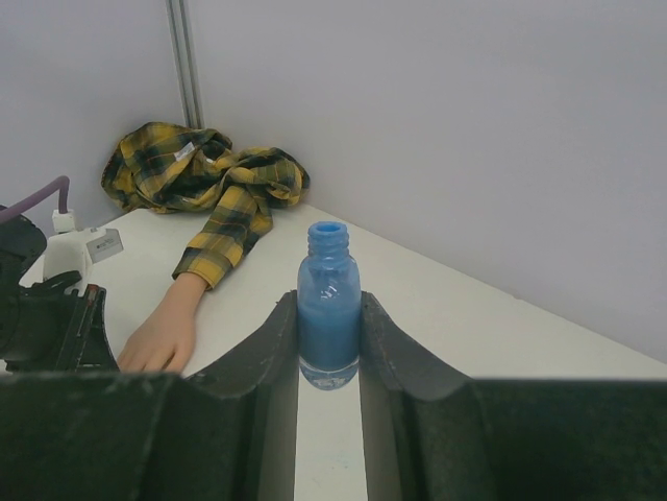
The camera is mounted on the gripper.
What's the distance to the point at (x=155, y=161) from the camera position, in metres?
0.807
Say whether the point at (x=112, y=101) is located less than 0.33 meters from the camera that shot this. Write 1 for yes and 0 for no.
0
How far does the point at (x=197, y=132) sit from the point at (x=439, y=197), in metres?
0.529
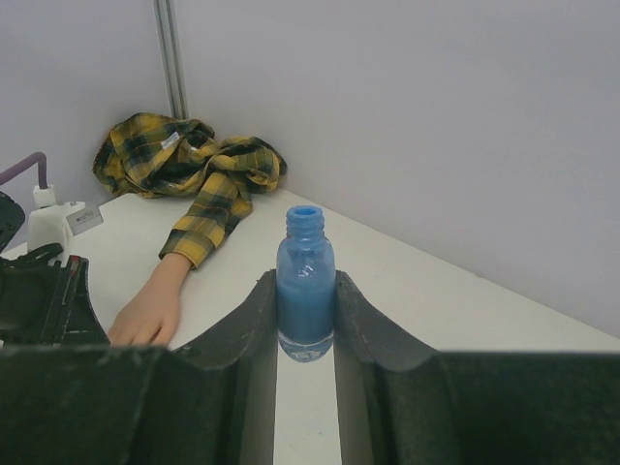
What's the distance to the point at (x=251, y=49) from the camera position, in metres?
0.713
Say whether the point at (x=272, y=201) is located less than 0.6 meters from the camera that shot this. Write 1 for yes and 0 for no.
0
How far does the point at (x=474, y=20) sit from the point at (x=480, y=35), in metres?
0.020
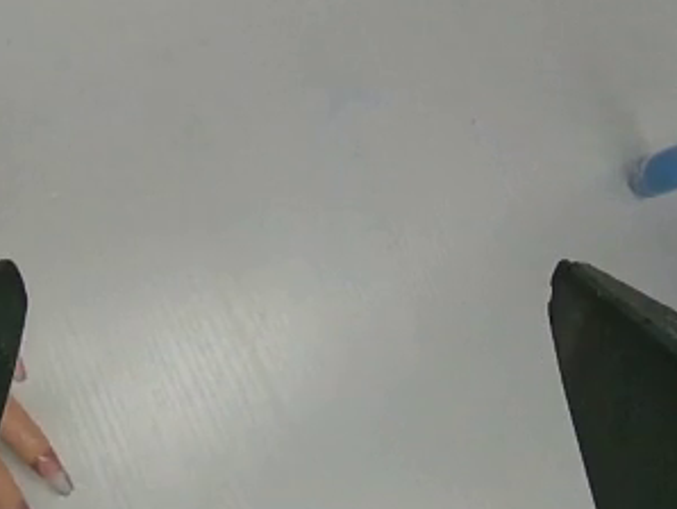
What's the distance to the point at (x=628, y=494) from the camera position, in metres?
0.119
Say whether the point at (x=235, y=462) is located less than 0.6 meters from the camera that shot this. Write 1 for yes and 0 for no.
1
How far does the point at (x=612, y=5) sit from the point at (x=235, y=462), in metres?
0.401
